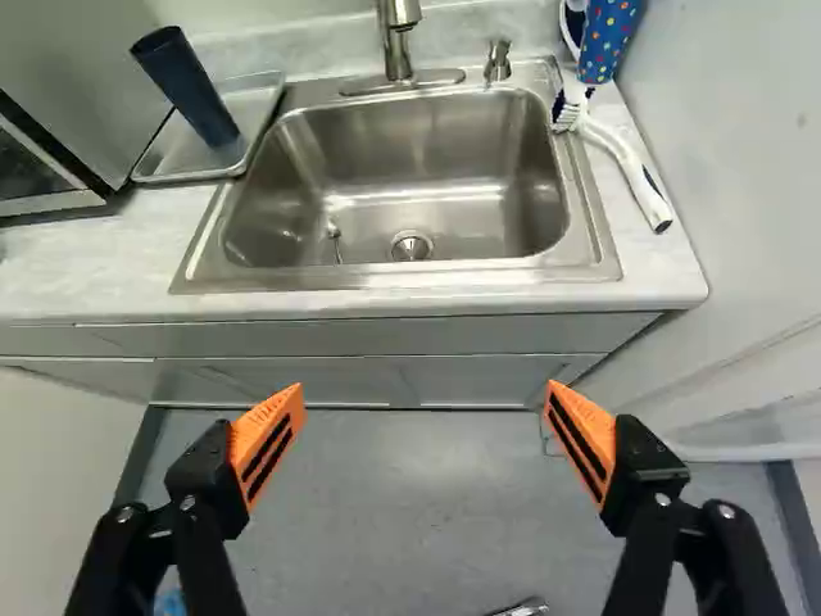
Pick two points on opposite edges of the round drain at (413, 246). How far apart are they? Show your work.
Real size ≈ 9.7 cm
Edge pixels: (391, 246), (432, 246)
Apparent size = 432 - 391 = 41 px
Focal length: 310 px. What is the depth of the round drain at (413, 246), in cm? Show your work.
Depth = focal length * real size / apparent size = 310 * 9.7 / 41 = 73.3 cm
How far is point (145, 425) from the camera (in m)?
1.195
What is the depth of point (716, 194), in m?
0.347
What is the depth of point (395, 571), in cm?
97.8
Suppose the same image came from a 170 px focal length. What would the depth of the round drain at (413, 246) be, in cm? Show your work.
Depth = focal length * real size / apparent size = 170 * 9.7 / 41 = 40.2 cm
